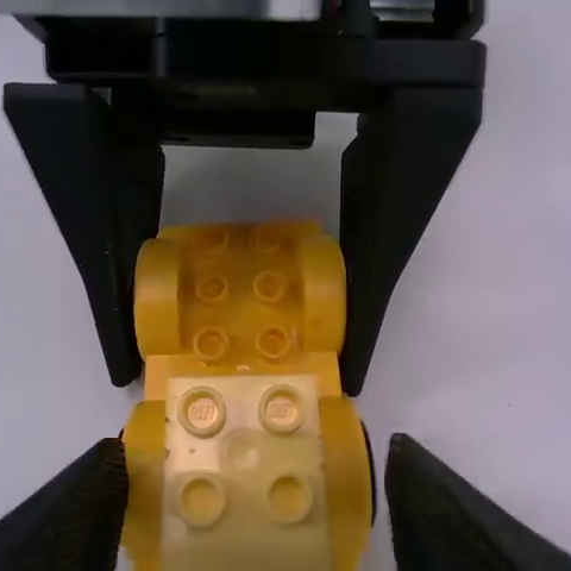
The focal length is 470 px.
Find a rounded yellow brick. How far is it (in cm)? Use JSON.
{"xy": [201, 413], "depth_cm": 10.4}
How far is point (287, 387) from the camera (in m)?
0.11
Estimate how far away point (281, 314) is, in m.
0.12
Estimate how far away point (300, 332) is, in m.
0.12
